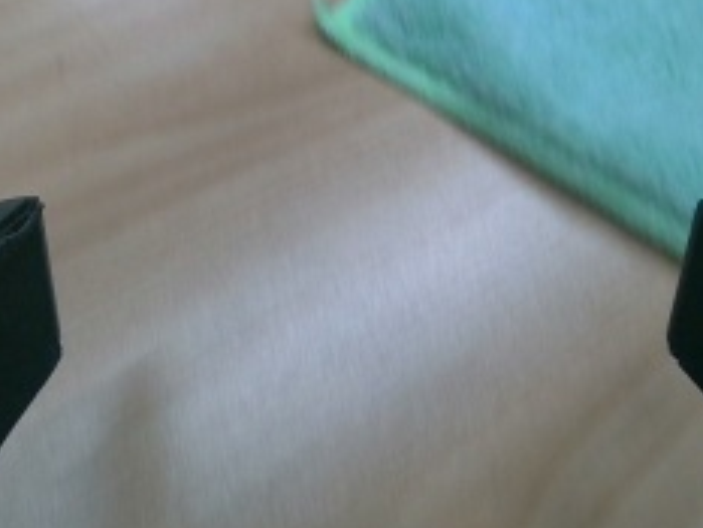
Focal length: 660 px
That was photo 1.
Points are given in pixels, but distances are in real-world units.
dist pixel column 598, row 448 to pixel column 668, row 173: 0.06 m
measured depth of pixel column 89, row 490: 0.11 m
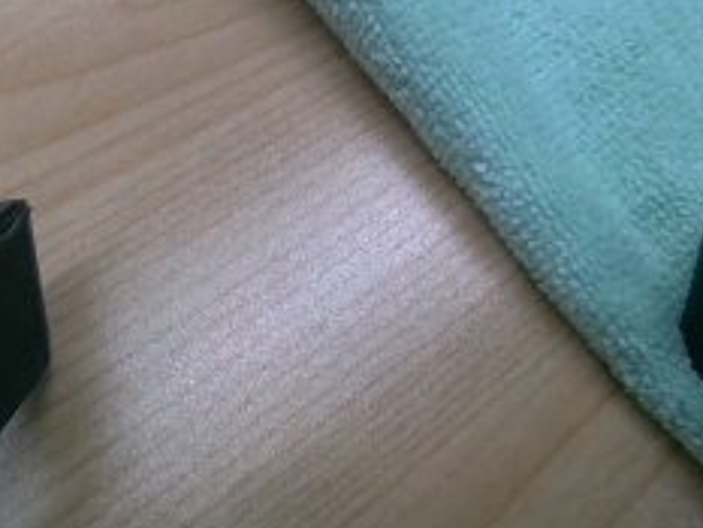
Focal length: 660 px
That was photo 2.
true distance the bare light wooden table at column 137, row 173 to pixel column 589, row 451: 0.08 m
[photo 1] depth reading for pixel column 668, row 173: 0.15 m
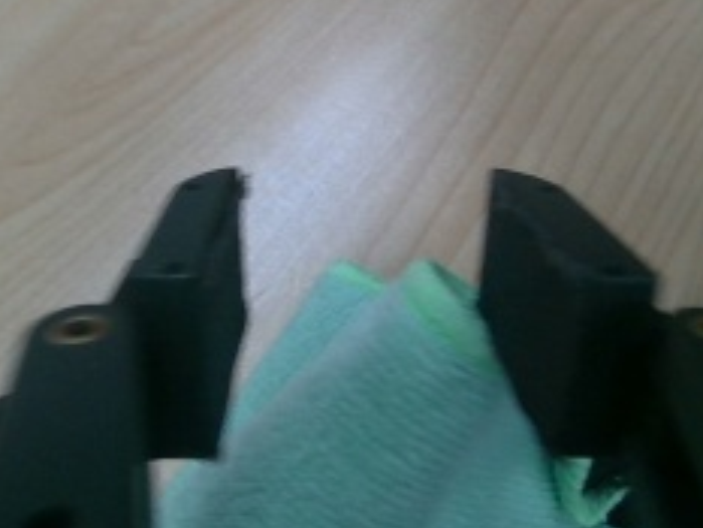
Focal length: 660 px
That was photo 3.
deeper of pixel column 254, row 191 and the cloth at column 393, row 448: pixel column 254, row 191
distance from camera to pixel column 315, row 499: 0.15 m
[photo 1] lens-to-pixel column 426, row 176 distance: 0.14 m
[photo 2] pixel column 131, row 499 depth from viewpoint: 0.09 m
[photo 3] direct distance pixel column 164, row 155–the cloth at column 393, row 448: 0.11 m
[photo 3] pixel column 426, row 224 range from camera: 0.20 m
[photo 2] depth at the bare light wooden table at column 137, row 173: 0.10 m
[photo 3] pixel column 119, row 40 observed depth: 0.21 m
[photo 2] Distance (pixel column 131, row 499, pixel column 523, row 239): 0.06 m
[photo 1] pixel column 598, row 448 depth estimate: 0.12 m
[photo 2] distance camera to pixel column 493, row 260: 0.10 m
